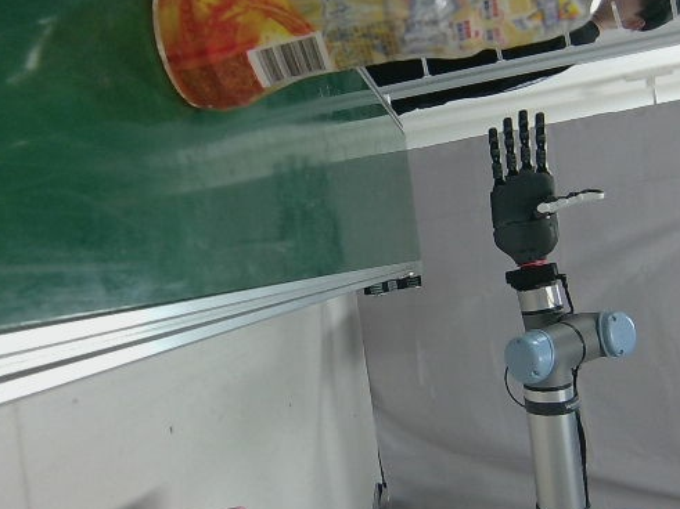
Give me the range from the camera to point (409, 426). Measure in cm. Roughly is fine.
around 153 centimetres
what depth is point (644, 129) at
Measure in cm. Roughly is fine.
around 139 centimetres
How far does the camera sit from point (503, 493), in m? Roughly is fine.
around 1.47 metres
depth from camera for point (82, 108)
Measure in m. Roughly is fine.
around 0.21 metres
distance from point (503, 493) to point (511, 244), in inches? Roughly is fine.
around 27 inches
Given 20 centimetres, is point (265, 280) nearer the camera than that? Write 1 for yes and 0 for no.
0
